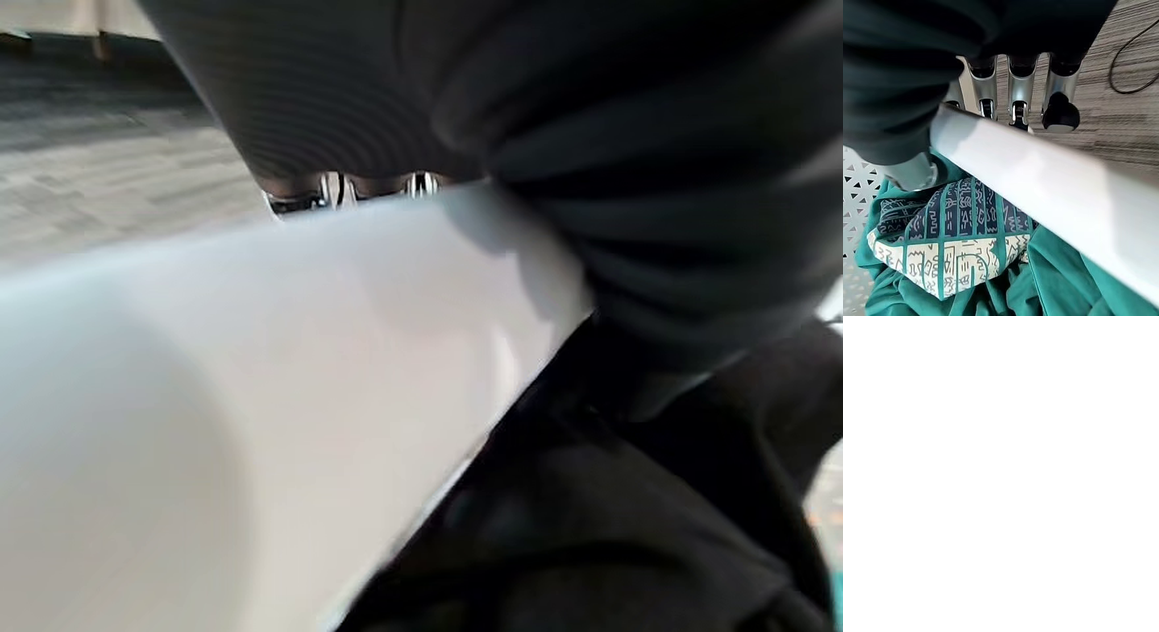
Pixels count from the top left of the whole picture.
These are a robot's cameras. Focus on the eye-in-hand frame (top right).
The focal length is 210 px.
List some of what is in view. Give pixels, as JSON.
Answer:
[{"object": "patterned cloth", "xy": [947, 244]}]

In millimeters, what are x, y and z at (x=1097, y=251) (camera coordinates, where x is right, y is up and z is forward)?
(28, -27, 58)

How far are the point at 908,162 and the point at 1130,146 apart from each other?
0.58 meters

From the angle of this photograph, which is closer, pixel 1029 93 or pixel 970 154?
pixel 970 154

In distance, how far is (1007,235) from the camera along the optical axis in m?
0.14

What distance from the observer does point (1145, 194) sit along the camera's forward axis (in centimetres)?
5.7

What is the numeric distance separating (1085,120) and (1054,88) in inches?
21.36

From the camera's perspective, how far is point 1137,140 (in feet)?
1.71

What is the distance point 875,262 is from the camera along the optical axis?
8.16 inches

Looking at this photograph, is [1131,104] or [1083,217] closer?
[1083,217]

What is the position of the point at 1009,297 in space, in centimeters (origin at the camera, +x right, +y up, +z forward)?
(0.6, -9.3, 13.6)

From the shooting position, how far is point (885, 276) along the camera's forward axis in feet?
0.68

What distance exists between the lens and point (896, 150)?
0.07 m

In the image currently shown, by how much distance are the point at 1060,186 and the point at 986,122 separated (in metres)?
0.04

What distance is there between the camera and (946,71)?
0.06 metres

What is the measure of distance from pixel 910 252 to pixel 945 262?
1.00 inches

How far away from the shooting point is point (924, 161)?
8.3cm

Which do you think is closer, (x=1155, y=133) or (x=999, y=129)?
(x=999, y=129)
